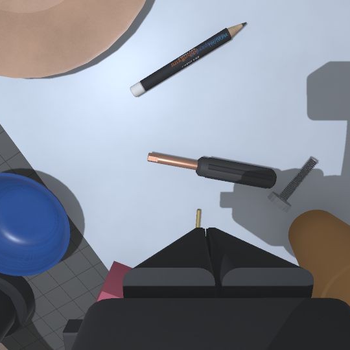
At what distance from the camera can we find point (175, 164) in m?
0.29

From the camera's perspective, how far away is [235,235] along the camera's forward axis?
327mm

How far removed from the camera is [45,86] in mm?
286

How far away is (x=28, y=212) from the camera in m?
0.32

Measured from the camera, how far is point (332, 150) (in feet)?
0.97

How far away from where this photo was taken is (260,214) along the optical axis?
0.32 m

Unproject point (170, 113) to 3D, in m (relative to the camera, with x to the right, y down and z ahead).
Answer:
(-0.004, -0.059, 0.290)

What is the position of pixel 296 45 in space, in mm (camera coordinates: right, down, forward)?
(110, -117, 267)

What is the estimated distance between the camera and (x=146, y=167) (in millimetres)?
307

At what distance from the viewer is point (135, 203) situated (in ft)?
1.05

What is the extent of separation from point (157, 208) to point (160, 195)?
0.01 meters

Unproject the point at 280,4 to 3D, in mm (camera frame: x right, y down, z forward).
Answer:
(93, -148, 258)

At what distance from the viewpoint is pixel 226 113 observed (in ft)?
0.94
